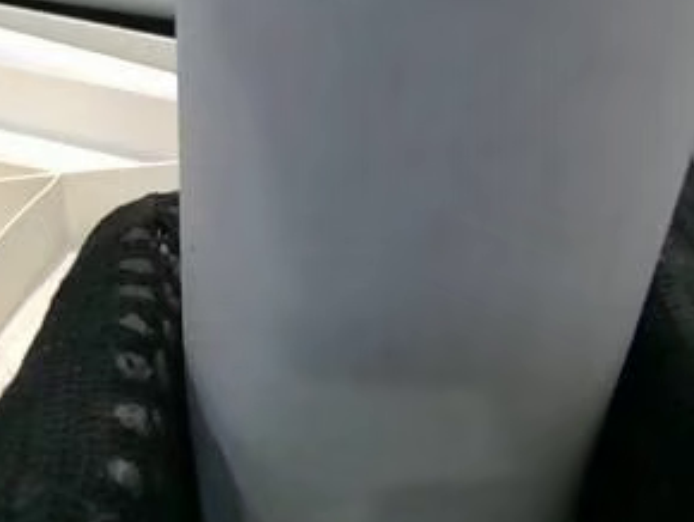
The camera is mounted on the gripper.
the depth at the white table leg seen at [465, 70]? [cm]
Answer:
roughly 5.1 cm
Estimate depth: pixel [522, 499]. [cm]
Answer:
roughly 6.9 cm
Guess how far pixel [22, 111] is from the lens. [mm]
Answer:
roughly 422 mm
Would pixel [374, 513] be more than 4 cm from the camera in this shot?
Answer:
yes
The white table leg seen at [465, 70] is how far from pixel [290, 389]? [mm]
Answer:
roughly 23 mm
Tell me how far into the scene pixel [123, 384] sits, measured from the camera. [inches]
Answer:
roughly 2.5 in
